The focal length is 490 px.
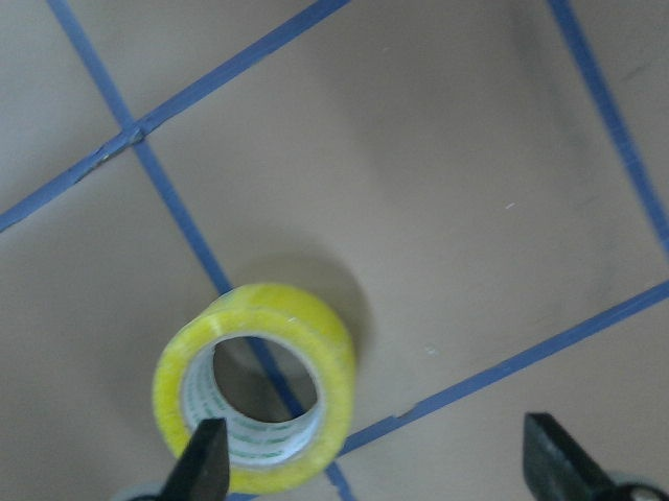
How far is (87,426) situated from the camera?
0.332 meters

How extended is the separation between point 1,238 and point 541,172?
0.337 metres

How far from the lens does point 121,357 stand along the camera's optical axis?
1.051ft

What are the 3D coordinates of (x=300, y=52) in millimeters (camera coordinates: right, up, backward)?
(-20, 112, -275)

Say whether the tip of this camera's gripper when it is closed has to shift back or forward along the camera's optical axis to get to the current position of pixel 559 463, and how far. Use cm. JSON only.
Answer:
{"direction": "back", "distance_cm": 3.9}

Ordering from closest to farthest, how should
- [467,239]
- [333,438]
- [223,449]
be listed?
[223,449] < [333,438] < [467,239]

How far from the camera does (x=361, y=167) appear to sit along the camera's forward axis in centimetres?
28.5

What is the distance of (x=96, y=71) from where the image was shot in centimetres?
28.7

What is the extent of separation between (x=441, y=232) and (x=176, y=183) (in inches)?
6.41

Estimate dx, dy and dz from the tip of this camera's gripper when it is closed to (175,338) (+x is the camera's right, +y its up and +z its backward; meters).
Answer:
(-0.099, 0.010, -0.101)

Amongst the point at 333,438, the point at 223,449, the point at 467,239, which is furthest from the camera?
the point at 467,239

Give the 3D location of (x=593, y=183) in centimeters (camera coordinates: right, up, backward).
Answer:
(14.5, 3.8, -27.5)

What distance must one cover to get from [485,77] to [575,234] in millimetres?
104

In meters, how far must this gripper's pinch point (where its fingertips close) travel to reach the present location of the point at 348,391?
0.101

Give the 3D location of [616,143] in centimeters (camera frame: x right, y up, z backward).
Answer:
(15.6, 6.0, -27.0)

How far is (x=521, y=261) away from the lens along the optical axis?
0.942ft

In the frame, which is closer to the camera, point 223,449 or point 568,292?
point 223,449

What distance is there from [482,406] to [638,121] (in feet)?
0.621

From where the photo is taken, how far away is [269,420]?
12.60 inches

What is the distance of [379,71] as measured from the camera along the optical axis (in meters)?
0.274

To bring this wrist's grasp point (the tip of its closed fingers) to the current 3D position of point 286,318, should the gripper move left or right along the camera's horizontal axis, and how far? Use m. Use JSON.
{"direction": "left", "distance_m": 0.038}

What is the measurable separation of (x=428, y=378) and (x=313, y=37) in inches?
8.47

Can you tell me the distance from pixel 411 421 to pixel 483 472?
0.058 metres

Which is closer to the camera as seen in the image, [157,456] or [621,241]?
[621,241]

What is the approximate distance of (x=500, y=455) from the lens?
311mm

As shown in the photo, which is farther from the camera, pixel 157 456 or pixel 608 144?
pixel 157 456

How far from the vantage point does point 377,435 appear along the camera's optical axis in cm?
31.5
